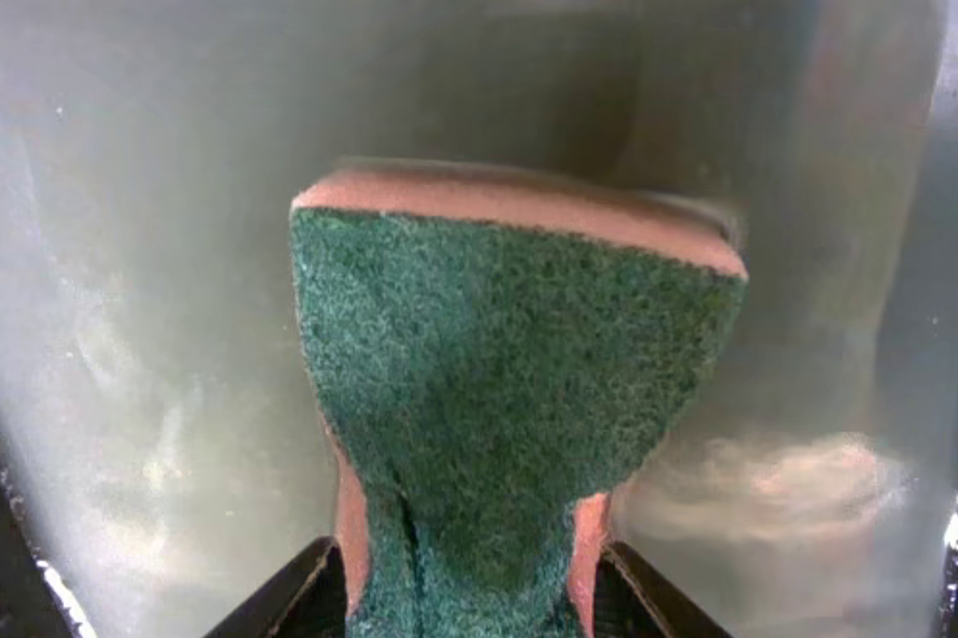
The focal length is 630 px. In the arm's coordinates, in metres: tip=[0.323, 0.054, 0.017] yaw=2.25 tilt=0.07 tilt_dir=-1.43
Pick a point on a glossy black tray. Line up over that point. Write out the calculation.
Glossy black tray: pixel (85, 290)
Spot straight below the gripper: (465, 574)
Error right in the image ≈ -0.064 m
Error up in the image ≈ 0.037 m
Image right, in the arm's axes = (cos(yaw), sin(yaw)) = (cos(2.25), sin(2.25)) = (-0.628, 0.778)
Image up, in the arm's axes = (-sin(yaw), cos(yaw)) = (-0.778, -0.628)
Move = error right · image right + error up · image up = -0.064 · (-0.628, 0.778) + 0.037 · (-0.778, -0.628) = (0.011, -0.073) m
New position = tip + move = (0.323, 0.054) + (0.011, -0.073) = (0.334, -0.019) m
Distance to move = √(0.011² + (-0.073)²) = 0.074 m
Lined up before moving (within 0.02 m)? 0.074 ≥ 0.02, so no
